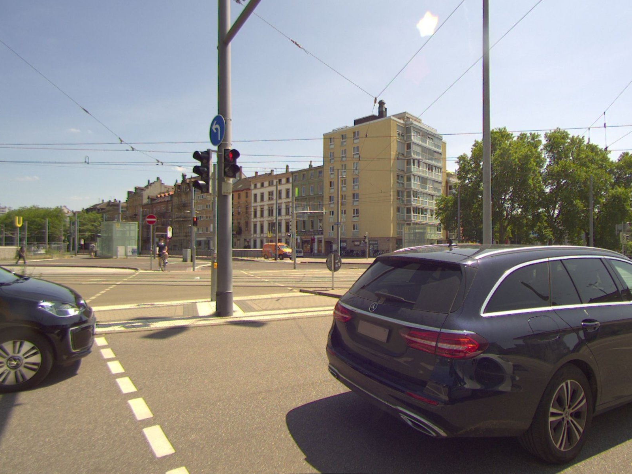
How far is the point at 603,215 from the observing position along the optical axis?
57.6 meters

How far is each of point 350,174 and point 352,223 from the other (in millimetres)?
8668

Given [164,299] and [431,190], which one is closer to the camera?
[164,299]

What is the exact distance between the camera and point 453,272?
237 centimetres

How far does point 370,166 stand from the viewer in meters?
67.2

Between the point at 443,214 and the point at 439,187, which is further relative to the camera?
the point at 439,187

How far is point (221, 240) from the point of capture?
7.75 m

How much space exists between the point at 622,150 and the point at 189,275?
244 feet

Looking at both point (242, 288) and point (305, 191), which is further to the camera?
point (305, 191)

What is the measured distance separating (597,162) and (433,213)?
1198 inches

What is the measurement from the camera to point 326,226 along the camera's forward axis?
7445 cm

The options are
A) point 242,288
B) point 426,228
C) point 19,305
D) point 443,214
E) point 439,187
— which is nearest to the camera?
point 19,305

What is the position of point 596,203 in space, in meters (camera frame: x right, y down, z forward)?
(45.79, -5.22, 61.40)

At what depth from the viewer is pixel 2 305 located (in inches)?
155

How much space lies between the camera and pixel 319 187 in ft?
249

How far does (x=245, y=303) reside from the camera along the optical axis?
29.7ft

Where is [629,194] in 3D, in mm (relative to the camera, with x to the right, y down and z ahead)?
(47342, -6241, 56597)

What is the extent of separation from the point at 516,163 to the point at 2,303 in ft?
198

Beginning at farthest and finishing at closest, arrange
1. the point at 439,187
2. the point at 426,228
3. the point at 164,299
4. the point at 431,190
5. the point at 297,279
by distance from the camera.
the point at 439,187
the point at 431,190
the point at 426,228
the point at 297,279
the point at 164,299

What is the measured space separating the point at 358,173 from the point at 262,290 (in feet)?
193

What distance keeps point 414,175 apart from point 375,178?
24.4 feet

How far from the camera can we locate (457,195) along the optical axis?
61.8 meters

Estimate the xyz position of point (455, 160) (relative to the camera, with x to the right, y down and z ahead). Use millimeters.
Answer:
(24238, -12687, 66538)
